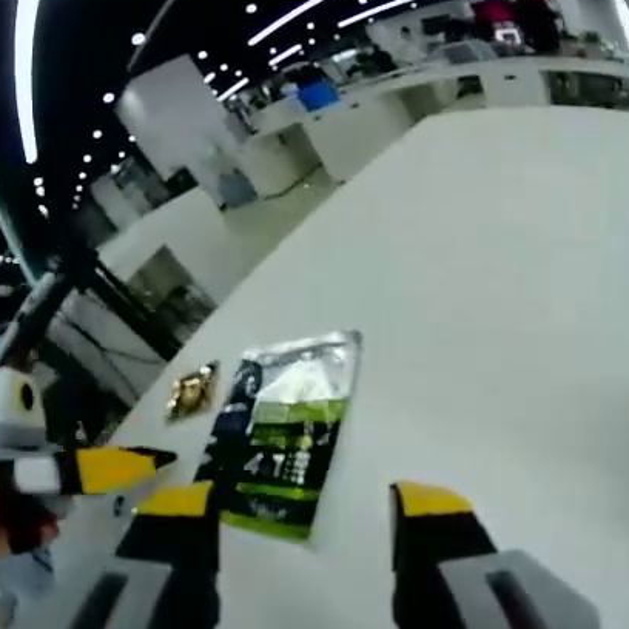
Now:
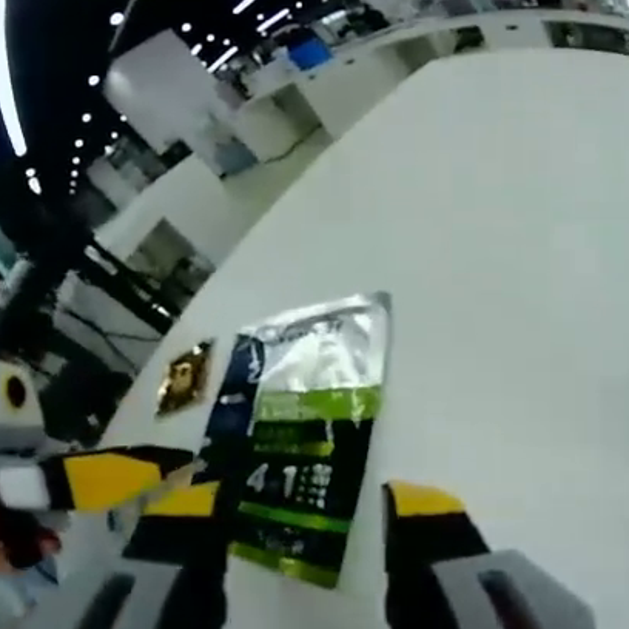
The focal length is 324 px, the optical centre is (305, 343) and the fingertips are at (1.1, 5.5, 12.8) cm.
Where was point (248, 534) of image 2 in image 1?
[242, 507]
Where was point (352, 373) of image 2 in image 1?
[328, 390]
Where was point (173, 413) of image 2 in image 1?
[183, 419]
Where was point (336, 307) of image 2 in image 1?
[320, 341]
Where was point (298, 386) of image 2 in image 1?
[287, 399]
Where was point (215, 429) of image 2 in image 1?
[219, 430]
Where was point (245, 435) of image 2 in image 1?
[245, 434]
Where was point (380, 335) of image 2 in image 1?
[350, 363]
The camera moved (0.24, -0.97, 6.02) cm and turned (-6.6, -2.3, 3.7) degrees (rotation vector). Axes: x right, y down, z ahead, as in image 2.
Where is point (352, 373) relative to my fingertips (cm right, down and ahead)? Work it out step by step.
In image 1: (328, 390)
Lens distortion: small
With the camera's turn undone = (328, 390) rotated by (6.6, 2.3, -3.7) degrees = (343, 350)
Shift in y = 350 − 373 = -23 px
Pixels from centre = 350 − 343 = 7 px
Depth = (focal length × move down − pixels from centre × move ahead) ÷ shift = (324 × (-0.97) − 7 × 6.02) ÷ (-23) = (-314.28 − 42.14) ÷ (-23) = -356.42 ÷ (-23) = 15.5 cm
Right of the camera = (x − centre x) × depth ÷ focal length = (352 − 305) × 15.5 ÷ 324 = 2.2 cm
Down from the camera = (y − centre y) × depth ÷ focal length = (373 − 343) × 15.5 ÷ 324 = 1.4 cm
Offset = (right, down, depth) − fingertips = (2.2, 1.4, 15.5) − (1.1, 5.5, 12.8) = (1.1, -4.1, 2.7) cm
Would the fingertips close on that exact spot? no
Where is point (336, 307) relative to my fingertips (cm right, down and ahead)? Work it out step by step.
In image 1: (320, 341)
Lens distortion: small
With the camera's turn undone = (320, 341) rotated by (6.6, 2.3, -3.7) degrees = (332, 302)
Shift in y = 302 − 307 = -5 px, too small to triangulate
Depth ≈ 19.9 cm
Right of the camera = (x − centre x) × depth ÷ focal length = (336 − 305) × 19.9 ÷ 324 = 1.9 cm
Down from the camera = (y − centre y) × depth ÷ focal length = (307 − 343) × 19.9 ÷ 324 = -2.2 cm
Offset = (right, down, depth) − fingertips = (1.9, -2.2, 19.9) − (1.1, 5.5, 12.8) = (0.8, -7.7, 7.1) cm
Would the fingertips close on that exact spot? no
